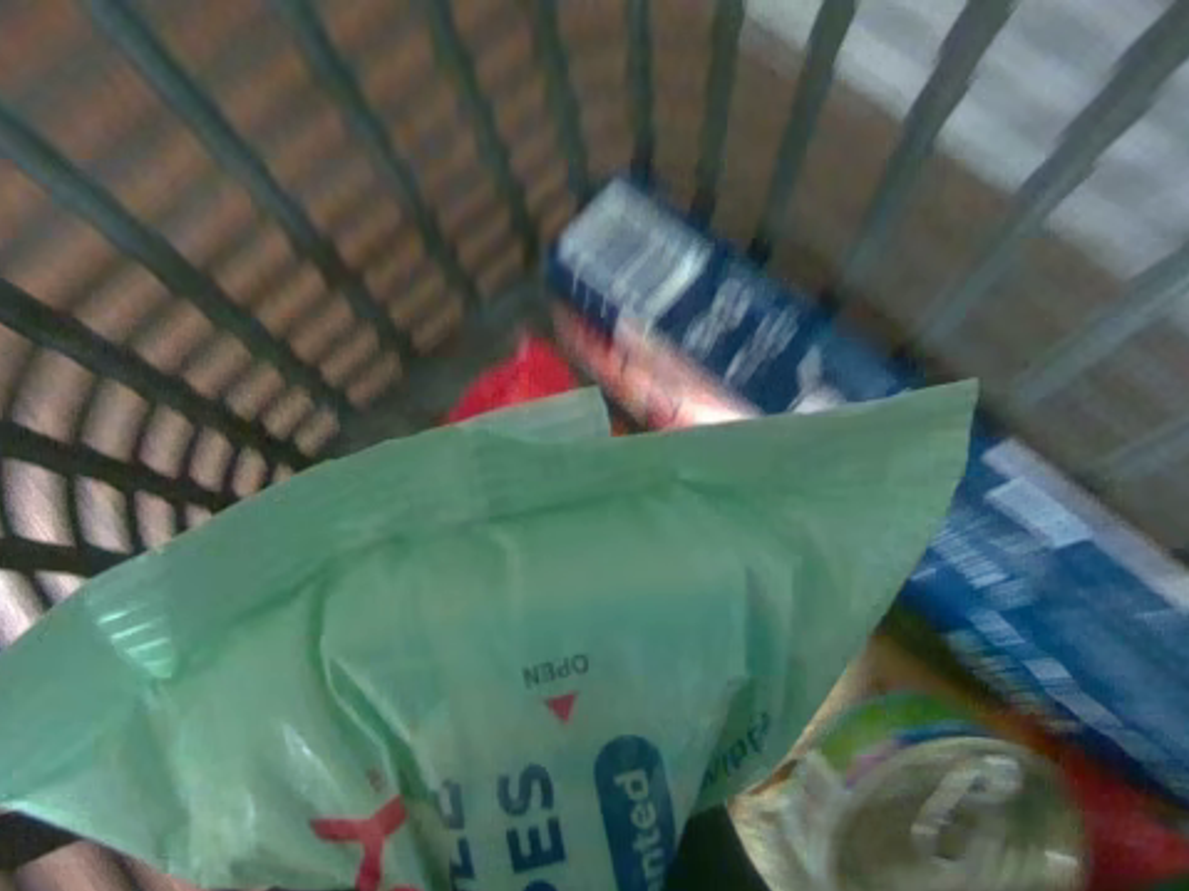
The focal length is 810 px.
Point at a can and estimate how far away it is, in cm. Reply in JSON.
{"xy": [956, 820], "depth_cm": 22.7}
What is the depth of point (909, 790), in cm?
22.7
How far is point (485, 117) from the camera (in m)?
0.270
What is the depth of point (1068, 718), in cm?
23.8
